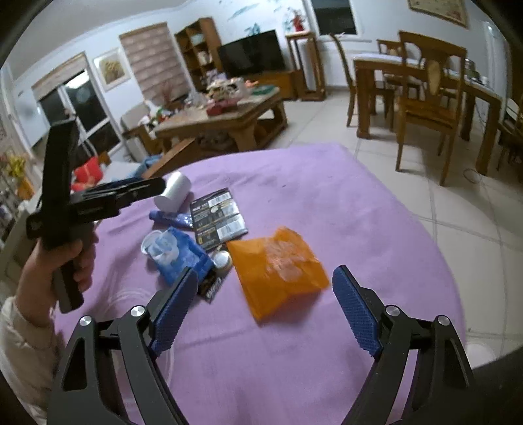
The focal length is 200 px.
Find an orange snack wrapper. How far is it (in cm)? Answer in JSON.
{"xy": [278, 267], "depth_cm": 15.6}
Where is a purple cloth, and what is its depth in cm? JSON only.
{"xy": [300, 368], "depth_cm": 12.4}
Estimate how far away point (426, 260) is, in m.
0.15
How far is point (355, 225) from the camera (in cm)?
20.2
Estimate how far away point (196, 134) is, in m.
1.94
